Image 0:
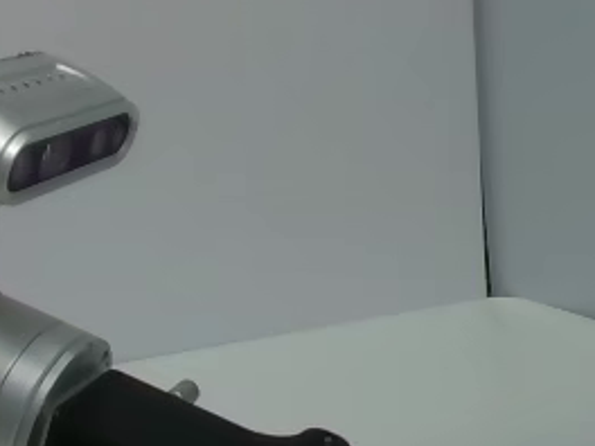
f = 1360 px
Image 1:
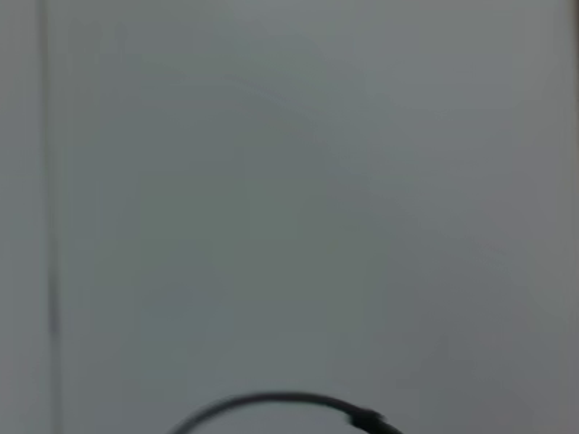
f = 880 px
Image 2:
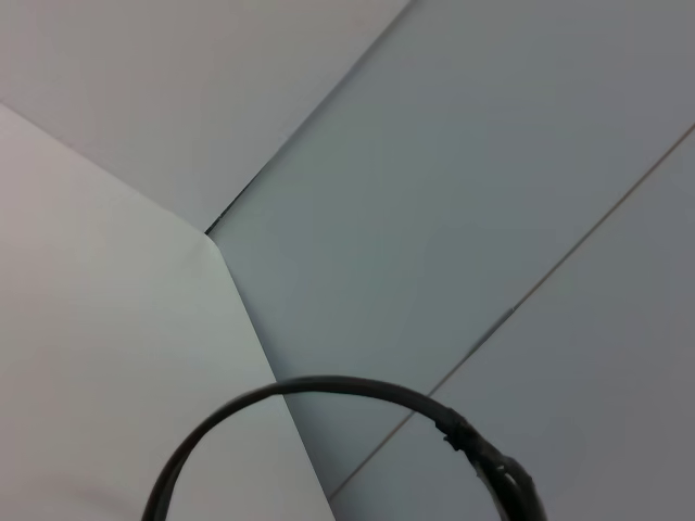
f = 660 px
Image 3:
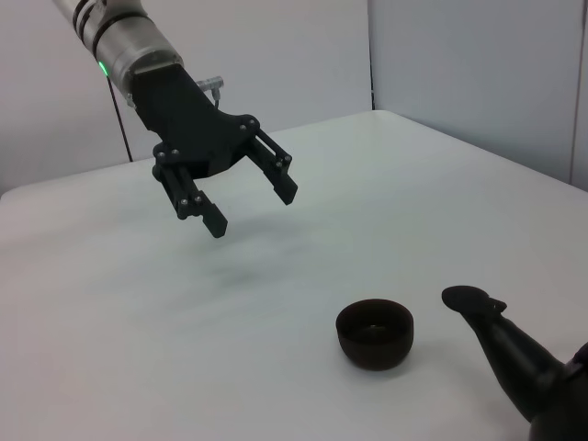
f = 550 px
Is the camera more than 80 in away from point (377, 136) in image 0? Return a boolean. False
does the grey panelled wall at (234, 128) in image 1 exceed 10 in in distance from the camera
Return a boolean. True
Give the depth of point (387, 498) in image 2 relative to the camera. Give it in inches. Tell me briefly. 19.3 in or so.
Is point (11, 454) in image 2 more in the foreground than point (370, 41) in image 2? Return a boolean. True
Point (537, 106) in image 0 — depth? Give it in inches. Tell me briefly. Roughly 34.6 in from the viewpoint.
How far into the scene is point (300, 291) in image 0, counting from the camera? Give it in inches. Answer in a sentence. The depth is 35.2 in.
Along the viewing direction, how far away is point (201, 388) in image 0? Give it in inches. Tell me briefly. 30.8 in.
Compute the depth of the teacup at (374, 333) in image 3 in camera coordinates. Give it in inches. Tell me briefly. 15.4 in or so.
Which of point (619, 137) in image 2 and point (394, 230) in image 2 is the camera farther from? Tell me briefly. Point (394, 230) in image 2.
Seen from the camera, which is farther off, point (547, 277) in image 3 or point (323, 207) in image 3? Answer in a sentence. I think point (323, 207) in image 3.
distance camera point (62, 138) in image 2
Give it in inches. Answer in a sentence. Point (62, 138) in image 2 sits about 26.9 in away.
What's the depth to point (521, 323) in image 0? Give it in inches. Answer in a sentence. It's roughly 34.4 in from the lens.
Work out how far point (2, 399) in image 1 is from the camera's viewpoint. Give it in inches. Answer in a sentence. The depth is 26.8 in.
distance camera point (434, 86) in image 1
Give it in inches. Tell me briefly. Roughly 20.9 in from the viewpoint.
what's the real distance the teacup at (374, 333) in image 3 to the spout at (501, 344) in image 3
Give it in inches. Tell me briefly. Approximately 4.5 in.
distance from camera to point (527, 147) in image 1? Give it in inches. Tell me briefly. Estimated at 20.0 in.
